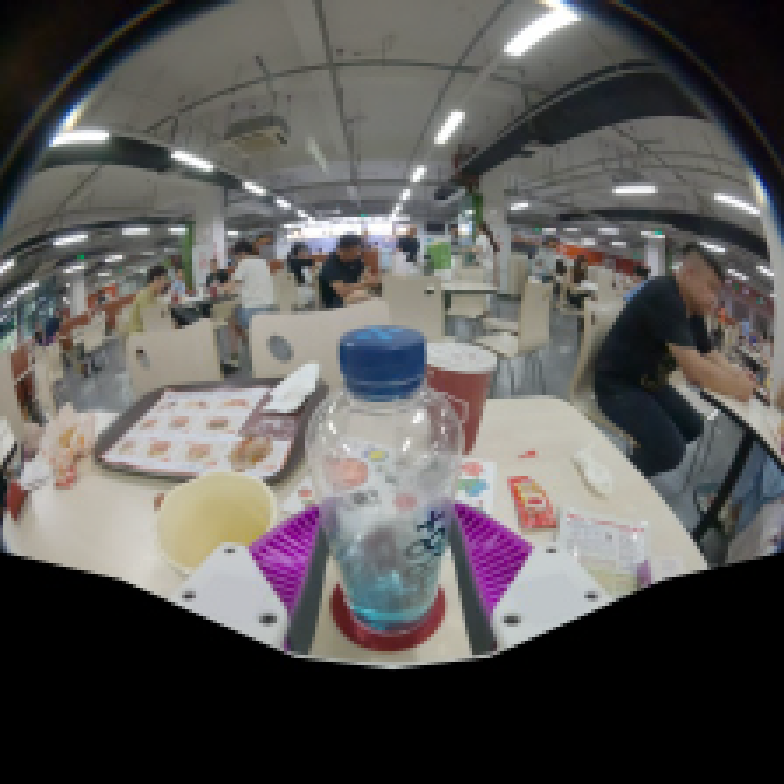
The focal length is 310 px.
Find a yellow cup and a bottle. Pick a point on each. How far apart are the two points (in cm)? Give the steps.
Yellow cup: pixel (215, 509), depth ≈ 18.8 cm
Bottle: pixel (386, 453), depth ≈ 9.1 cm
Difference in the image plane ≈ 15.0 cm
Depth difference = 18.8 - 9.1 = 9.7 cm
Straight-line distance = √(difference in the image plane² + depth difference²) = √(15.0² + 9.7²) = 17.9 cm
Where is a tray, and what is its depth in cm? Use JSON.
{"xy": [141, 411], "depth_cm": 45.4}
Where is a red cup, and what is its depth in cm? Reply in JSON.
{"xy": [463, 372], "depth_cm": 31.5}
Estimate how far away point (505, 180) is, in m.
5.37
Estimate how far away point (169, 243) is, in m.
5.36
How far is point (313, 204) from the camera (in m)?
6.79
